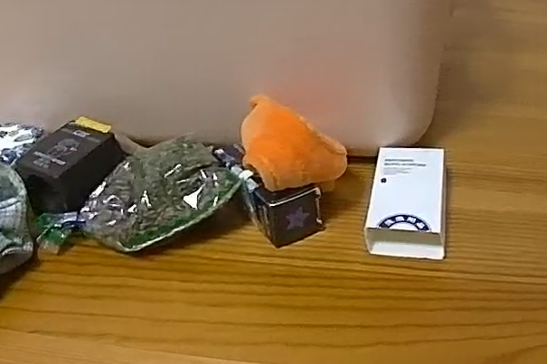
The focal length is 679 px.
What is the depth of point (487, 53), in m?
0.438
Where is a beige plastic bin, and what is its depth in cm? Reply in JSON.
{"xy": [201, 10], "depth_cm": 27.6}
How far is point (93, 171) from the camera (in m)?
0.299
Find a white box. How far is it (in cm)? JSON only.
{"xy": [406, 201], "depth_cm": 29.1}
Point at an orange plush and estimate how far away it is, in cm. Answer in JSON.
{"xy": [291, 145], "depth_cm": 26.9}
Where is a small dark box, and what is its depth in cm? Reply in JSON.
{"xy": [287, 218], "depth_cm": 28.7}
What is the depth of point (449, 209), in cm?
31.2
